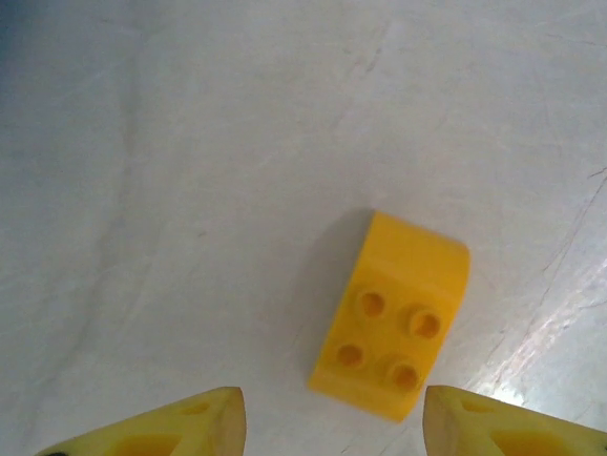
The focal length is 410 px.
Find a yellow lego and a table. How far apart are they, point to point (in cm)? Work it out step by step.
Yellow lego: at (391, 315), depth: about 11.7 cm
Table: at (158, 158), depth: about 13.4 cm
Offset in the image plane: about 8.8 cm
Depth offset = 13.4 - 11.7 = 1.7 cm
Distance = sqrt(offset in the image plane^2 + depth offset^2) = sqrt(8.8^2 + 1.7^2) = 9.0 cm
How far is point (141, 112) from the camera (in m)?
0.132
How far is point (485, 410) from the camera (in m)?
0.077
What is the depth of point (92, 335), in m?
0.145
